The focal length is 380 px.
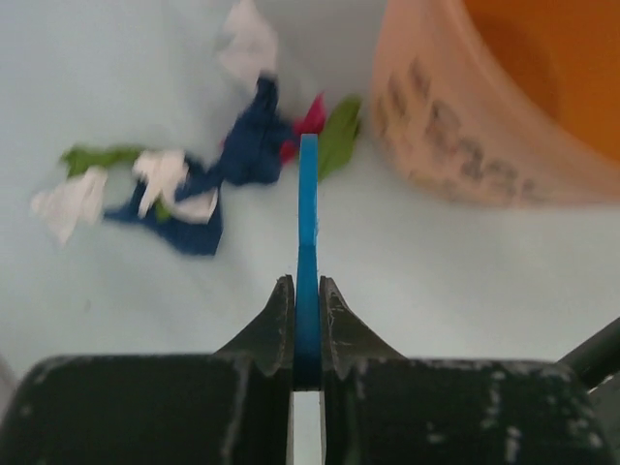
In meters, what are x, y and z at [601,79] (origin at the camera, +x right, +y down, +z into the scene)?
(0.253, -0.137, 0.330)

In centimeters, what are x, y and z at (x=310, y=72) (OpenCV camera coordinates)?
(-0.3, -16.3, 37.5)

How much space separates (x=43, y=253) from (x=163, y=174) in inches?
6.31

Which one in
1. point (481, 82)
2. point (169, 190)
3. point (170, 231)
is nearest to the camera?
point (481, 82)

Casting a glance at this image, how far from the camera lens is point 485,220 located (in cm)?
37.7

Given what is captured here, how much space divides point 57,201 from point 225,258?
164 mm

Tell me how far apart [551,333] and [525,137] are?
0.308 metres

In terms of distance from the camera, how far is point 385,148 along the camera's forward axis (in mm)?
375

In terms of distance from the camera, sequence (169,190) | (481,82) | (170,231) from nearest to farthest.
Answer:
(481,82)
(169,190)
(170,231)

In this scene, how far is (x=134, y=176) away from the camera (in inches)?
14.75

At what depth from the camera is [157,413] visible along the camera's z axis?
3.5 cm

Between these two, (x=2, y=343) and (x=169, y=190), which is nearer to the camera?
(x=169, y=190)

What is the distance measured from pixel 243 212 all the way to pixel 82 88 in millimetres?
203

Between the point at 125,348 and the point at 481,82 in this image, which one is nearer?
the point at 481,82

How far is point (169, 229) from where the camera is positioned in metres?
0.368

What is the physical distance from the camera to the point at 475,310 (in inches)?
14.86

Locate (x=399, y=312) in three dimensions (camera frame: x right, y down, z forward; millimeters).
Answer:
(86, 77, 377)

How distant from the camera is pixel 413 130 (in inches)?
9.46

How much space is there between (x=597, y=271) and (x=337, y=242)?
26.4cm

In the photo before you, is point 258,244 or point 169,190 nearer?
point 169,190

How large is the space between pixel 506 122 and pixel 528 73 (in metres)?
0.283

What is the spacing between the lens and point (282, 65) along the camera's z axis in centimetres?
37.5

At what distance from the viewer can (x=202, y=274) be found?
376 millimetres
